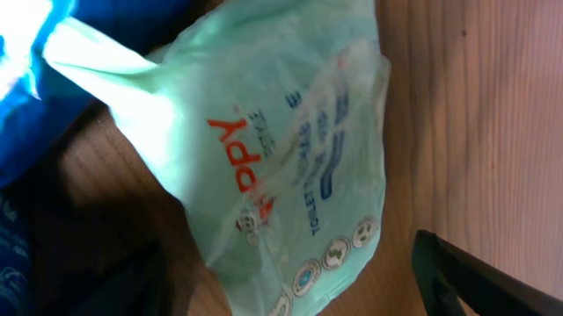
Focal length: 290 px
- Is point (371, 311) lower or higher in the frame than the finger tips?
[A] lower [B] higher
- A
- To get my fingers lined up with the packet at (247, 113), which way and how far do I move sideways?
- left by 6 millimeters
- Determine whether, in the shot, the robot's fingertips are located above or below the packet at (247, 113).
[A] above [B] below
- B
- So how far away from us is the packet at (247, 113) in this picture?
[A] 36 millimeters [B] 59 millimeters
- B
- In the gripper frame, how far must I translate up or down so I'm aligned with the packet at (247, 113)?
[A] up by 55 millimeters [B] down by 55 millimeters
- A
